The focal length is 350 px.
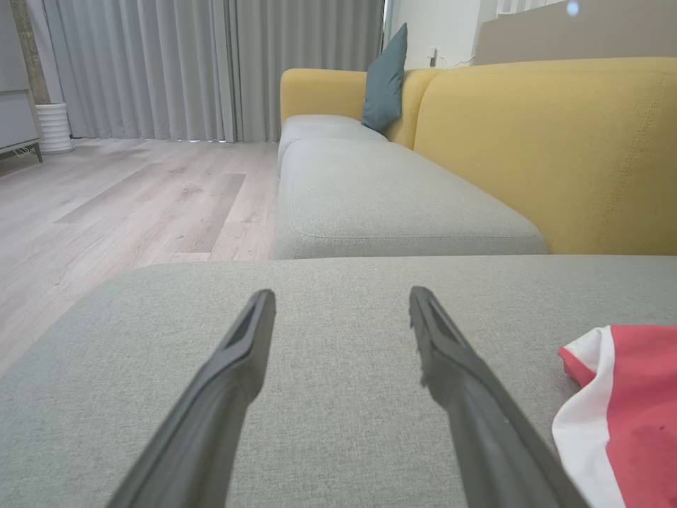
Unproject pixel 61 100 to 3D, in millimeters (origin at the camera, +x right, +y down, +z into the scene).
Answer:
(-2595, -1443, 3193)

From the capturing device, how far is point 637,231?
64.5 cm

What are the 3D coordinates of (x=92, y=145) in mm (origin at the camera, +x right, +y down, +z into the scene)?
(-2194, -968, 3062)

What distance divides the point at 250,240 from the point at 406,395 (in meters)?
1.23

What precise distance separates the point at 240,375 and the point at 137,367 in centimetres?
25.8

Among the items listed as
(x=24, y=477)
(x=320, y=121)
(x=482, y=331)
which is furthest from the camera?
(x=320, y=121)

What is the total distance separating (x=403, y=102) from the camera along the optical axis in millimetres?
1758

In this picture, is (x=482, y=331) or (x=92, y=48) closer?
(x=482, y=331)

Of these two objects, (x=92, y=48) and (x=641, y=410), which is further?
(x=92, y=48)

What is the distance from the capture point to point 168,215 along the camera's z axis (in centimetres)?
160.6

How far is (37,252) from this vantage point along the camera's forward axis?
1.22 metres

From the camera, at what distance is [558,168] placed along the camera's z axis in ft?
2.44

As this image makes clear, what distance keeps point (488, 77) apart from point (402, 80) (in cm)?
77.4

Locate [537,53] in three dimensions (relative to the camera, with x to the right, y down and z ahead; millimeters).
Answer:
(732, -738, 1267)

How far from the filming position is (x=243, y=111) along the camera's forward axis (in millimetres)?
3496

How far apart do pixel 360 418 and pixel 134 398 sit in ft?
0.55

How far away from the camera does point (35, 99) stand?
2563 millimetres

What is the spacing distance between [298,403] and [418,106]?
1635 millimetres

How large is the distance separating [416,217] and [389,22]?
10.816 ft

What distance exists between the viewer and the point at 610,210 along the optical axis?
0.65 metres

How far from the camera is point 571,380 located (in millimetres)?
271

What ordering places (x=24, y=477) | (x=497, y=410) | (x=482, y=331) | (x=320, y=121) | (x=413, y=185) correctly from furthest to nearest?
(x=320, y=121), (x=413, y=185), (x=482, y=331), (x=24, y=477), (x=497, y=410)

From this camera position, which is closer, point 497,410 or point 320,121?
point 497,410
